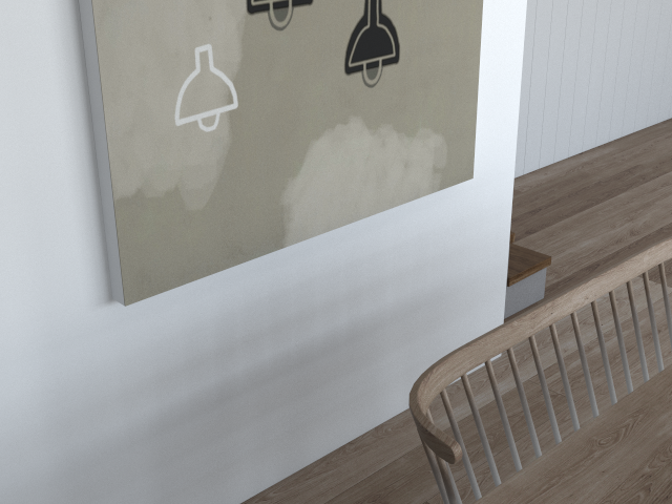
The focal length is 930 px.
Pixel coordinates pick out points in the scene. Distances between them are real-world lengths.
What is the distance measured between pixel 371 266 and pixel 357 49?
700 millimetres

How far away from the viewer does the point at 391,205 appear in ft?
9.03

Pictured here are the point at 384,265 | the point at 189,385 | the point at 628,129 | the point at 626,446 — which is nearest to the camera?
the point at 626,446

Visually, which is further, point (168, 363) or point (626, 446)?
point (168, 363)

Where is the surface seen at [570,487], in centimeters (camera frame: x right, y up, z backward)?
(41, -41, -163)

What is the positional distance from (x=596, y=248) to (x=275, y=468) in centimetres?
229

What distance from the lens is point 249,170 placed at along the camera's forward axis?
2.33 metres

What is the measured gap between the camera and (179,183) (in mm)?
2185

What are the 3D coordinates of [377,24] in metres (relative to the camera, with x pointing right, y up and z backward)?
(0.11, 0.61, -2.49)

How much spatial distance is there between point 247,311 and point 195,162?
1.70 feet

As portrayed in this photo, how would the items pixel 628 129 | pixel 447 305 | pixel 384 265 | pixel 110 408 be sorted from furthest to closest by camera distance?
pixel 628 129 → pixel 447 305 → pixel 384 265 → pixel 110 408

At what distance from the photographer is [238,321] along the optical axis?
253cm

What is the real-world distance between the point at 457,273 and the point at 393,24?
3.24 feet

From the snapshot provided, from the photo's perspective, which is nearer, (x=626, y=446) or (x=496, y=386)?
(x=626, y=446)

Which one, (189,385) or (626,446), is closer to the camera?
(626,446)

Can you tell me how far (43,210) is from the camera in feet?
6.62

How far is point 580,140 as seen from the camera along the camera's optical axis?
5.82 metres

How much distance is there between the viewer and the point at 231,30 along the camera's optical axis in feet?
7.10

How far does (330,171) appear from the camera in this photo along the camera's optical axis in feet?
8.30

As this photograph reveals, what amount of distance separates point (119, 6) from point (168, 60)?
0.17m

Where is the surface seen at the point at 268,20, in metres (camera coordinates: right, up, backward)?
(-0.17, 0.56, -2.23)

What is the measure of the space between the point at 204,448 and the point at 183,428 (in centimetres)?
11

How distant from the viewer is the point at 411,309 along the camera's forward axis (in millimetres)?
3062
